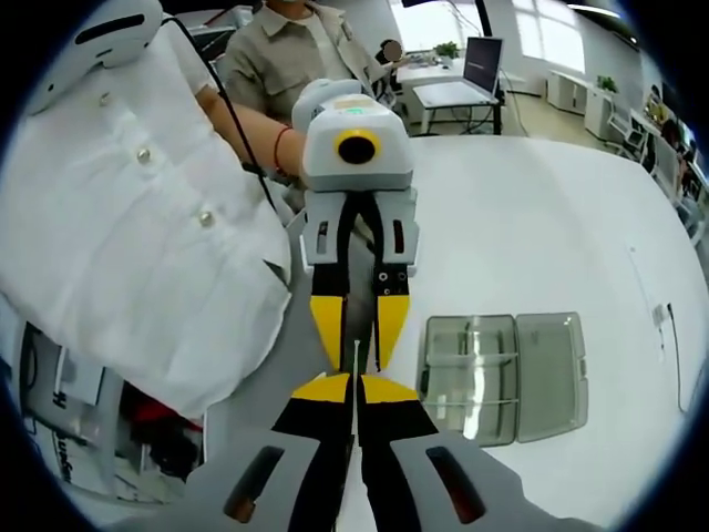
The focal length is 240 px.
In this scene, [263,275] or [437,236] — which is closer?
[263,275]

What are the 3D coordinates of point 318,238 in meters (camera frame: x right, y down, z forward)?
(-0.026, -0.022, 0.162)

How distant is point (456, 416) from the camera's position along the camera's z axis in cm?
23.3

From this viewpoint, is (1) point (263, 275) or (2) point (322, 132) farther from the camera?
(1) point (263, 275)

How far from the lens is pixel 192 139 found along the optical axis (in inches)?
6.23

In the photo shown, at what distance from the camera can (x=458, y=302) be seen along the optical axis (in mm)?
326

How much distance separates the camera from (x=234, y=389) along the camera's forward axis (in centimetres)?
19.0

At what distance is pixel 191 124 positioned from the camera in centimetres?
15.4

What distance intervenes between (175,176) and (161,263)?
76 millimetres

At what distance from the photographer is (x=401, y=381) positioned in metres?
0.284

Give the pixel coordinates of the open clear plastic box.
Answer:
(471, 378)

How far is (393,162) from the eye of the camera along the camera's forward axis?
14.0cm

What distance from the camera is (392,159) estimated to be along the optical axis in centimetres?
13.7

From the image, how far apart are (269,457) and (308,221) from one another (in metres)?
0.149

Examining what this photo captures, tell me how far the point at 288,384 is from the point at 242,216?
0.634 feet

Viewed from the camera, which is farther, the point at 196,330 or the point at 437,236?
the point at 437,236

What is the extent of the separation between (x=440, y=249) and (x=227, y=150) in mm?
355

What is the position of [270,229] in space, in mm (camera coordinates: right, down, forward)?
(-95, -46, 249)
